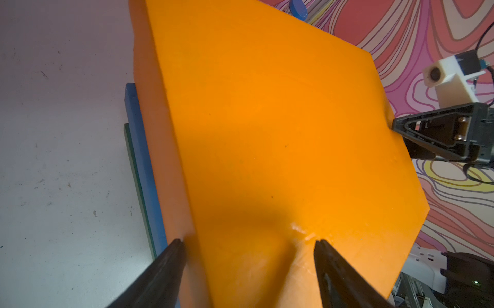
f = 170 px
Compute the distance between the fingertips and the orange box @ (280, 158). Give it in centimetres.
5.2
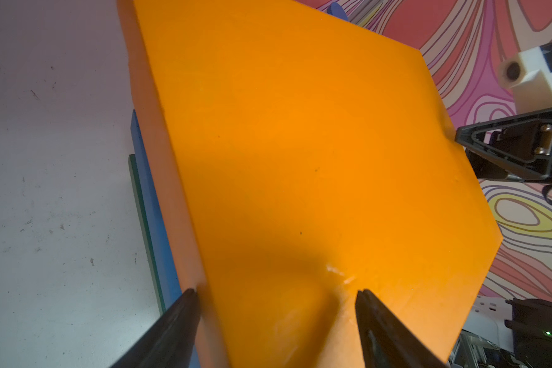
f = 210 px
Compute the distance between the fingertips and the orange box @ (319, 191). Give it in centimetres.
5.4
